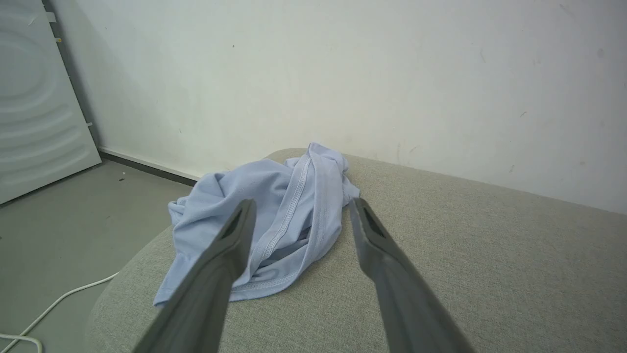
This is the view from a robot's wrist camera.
The scene depth at the point at (163,147) is 1076 mm.
The estimated depth of the point at (253,276) from the camera is 257 mm.
The point at (245,193) sits 283 mm from the camera.
